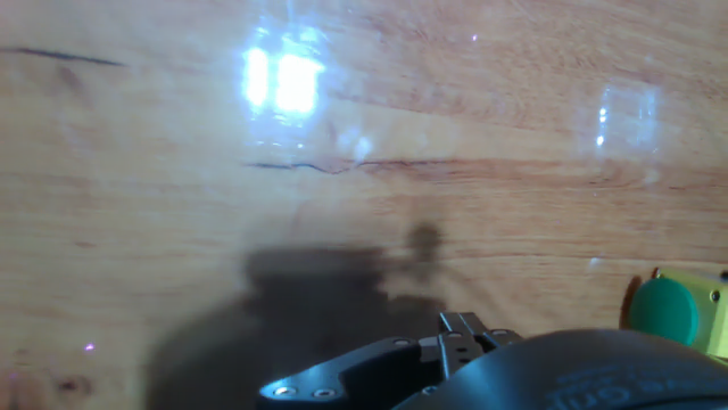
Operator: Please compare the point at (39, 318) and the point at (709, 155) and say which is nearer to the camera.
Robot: point at (39, 318)
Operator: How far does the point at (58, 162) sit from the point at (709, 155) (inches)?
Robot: 20.1
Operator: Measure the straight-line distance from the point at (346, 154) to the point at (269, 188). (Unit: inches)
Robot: 2.5
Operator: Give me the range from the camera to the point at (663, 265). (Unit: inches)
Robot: 17.5
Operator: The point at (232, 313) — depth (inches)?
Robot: 15.1
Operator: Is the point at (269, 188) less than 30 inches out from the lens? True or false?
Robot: true
